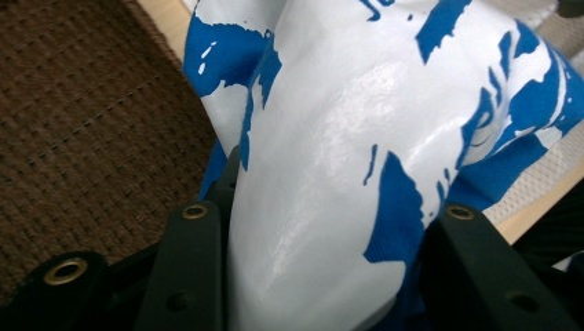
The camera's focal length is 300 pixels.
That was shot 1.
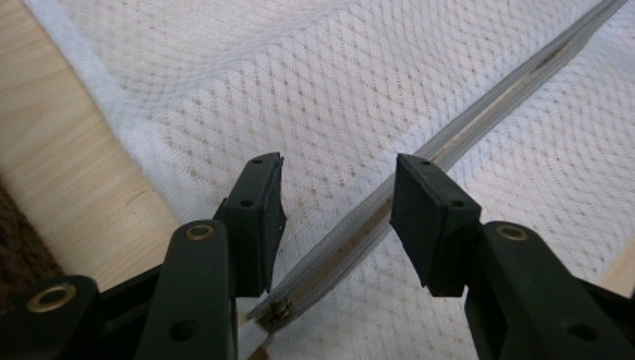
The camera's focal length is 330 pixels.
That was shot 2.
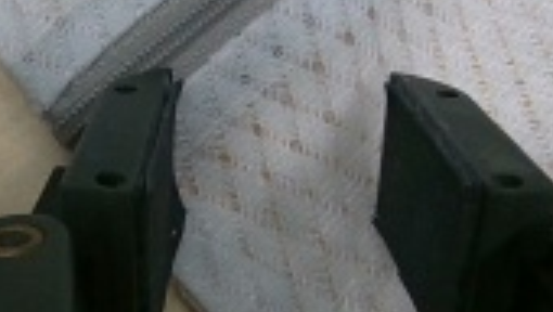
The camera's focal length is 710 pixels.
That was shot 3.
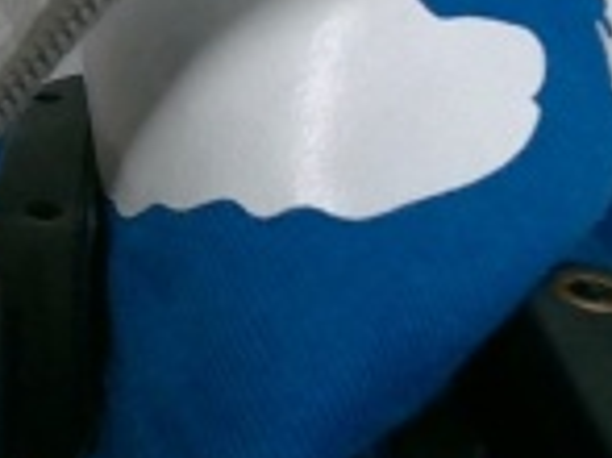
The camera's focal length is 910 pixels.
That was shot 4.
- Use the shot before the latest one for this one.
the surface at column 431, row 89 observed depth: 10 cm
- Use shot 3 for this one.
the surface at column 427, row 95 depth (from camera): 9 cm
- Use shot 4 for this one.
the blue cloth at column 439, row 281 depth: 7 cm
